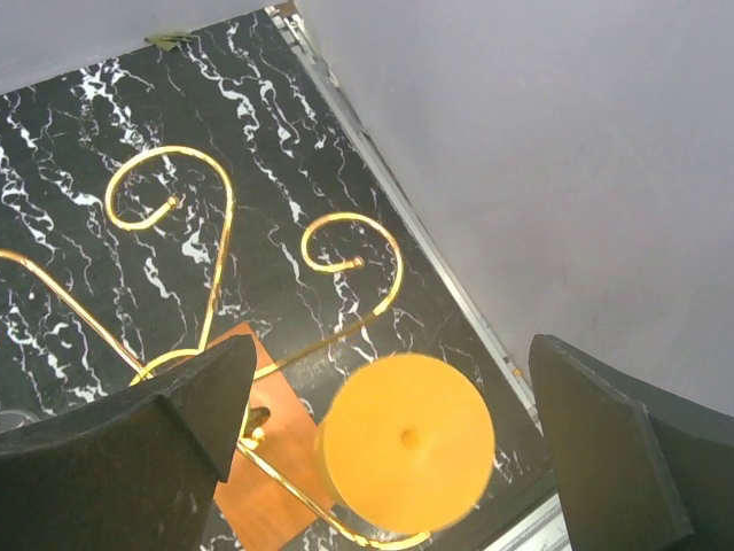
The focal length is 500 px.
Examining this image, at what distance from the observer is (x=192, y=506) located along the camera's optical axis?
0.350 ft

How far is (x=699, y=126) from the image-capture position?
0.249m

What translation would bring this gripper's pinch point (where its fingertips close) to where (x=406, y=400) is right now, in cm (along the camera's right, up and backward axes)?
(1.0, -3.5, -7.2)

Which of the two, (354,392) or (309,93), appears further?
(309,93)

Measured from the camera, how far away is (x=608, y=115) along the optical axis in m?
0.294

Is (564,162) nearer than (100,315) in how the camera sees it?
Yes

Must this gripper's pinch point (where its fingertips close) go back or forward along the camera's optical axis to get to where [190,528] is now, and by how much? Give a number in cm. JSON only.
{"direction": "back", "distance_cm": 4.3}

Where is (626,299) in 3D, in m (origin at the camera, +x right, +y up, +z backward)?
(0.195, -0.018, -0.360)

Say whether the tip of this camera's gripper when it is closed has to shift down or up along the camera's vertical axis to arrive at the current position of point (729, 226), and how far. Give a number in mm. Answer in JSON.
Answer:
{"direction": "up", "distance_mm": 47}

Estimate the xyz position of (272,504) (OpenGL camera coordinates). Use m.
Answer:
(-0.093, -0.226, -0.494)

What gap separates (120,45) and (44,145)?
0.533 ft

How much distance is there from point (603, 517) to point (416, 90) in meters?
0.480

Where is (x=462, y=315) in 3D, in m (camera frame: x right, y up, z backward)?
(0.117, -0.048, -0.600)

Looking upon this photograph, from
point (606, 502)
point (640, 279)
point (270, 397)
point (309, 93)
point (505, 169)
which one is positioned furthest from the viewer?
point (309, 93)

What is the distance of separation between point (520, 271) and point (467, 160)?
0.122 meters

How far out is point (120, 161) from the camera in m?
0.616

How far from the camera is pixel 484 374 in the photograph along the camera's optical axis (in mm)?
579

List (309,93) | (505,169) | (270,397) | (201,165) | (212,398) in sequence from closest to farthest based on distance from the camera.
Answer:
(212,398) < (505,169) < (270,397) < (201,165) < (309,93)

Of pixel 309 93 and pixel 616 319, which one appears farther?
pixel 309 93

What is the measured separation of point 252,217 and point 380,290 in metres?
0.177

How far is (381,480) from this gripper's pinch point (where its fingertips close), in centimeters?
8.8

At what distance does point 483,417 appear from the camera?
22.1 cm

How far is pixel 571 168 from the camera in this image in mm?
343

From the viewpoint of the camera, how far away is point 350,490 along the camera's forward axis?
0.669ft

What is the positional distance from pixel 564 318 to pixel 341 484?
0.322 metres

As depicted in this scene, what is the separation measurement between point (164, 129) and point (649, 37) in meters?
0.556

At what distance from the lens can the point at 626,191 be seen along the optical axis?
0.308m
